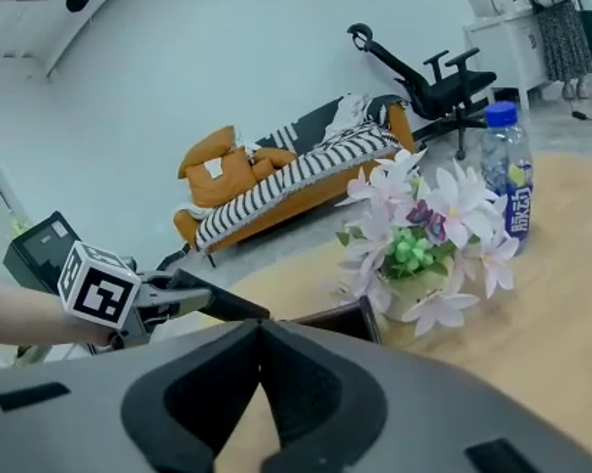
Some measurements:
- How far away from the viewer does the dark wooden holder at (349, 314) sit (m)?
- 0.219m
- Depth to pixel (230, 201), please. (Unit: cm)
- 153.3cm
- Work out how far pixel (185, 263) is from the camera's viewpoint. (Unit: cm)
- 205.6cm
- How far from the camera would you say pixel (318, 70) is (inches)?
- 57.7in
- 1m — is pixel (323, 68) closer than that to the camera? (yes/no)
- no
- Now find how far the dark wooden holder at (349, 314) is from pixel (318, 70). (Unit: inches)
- 74.0in
